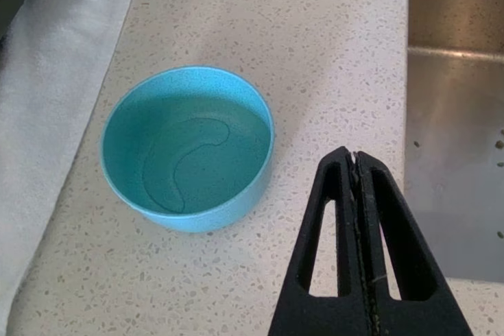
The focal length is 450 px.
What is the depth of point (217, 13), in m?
0.408
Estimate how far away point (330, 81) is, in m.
0.377
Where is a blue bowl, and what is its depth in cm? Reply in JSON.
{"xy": [186, 149], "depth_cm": 33.8}
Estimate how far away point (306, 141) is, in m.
0.352
